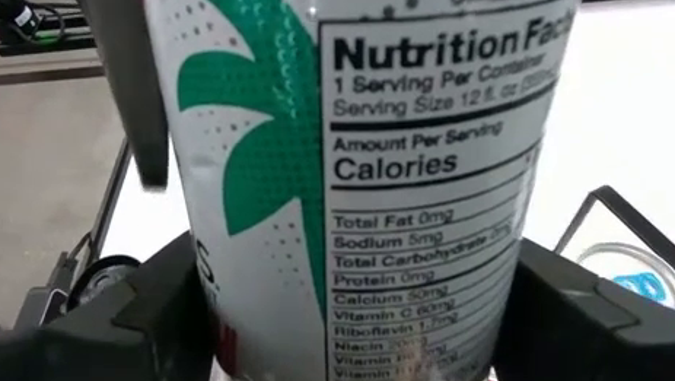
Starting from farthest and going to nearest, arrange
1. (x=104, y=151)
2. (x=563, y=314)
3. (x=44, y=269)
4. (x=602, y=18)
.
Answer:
(x=104, y=151) → (x=44, y=269) → (x=602, y=18) → (x=563, y=314)

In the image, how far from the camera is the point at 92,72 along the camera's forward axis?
2.068 m

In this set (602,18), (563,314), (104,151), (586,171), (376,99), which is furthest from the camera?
(104,151)

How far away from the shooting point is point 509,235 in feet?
0.244

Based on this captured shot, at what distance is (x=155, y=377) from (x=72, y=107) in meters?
2.232

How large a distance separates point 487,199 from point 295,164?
0.027 m

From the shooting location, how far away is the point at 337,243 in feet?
0.212

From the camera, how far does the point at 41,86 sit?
206.6 centimetres

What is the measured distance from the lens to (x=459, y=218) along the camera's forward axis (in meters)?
0.066

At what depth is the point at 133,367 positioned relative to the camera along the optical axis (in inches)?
2.46

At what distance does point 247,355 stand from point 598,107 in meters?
0.559

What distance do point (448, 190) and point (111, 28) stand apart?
0.061 metres

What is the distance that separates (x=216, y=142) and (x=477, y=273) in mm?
43

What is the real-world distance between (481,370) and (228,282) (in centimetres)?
4.8

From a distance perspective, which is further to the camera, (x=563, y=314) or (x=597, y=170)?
(x=597, y=170)

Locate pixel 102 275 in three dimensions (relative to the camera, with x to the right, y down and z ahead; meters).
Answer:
(-0.151, 0.055, 0.297)

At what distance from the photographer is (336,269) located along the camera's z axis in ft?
0.219

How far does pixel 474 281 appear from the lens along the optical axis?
0.240 feet

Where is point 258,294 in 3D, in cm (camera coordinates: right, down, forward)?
(-1.2, 1.6, 7.2)

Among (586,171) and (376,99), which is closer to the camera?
(376,99)

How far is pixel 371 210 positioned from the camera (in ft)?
0.205

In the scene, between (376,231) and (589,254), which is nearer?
(376,231)

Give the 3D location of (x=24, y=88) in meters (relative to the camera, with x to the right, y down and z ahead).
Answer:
(-1.457, -0.473, 2.073)
